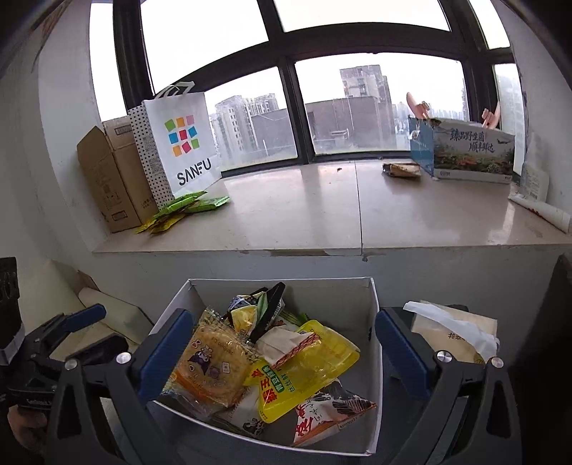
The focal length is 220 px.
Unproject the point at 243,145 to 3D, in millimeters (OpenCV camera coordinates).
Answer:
(-160, -430, 847)

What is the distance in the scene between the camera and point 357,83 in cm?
58.4

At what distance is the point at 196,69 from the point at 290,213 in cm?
82.0

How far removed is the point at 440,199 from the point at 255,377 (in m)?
0.47

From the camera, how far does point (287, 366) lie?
210mm

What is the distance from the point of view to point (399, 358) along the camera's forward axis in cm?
7.9

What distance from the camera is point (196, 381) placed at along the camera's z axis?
0.21 m

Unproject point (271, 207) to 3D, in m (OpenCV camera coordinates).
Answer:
(-0.024, -0.089, 0.490)

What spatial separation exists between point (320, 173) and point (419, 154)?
0.33 m

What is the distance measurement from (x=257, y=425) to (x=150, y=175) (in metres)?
0.76

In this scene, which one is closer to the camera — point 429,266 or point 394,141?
point 429,266

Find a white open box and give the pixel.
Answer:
(369,322)

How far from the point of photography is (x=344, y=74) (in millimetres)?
576

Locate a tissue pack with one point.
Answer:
[452,336]

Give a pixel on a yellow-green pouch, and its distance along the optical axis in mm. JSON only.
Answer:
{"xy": [304, 372], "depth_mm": 201}

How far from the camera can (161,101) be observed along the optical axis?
531mm

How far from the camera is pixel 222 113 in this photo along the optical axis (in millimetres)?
775

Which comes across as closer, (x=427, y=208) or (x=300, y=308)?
(x=300, y=308)

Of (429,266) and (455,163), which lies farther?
(455,163)

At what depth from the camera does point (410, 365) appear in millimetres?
70

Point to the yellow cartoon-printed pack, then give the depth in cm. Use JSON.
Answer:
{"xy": [211, 364], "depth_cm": 21.2}
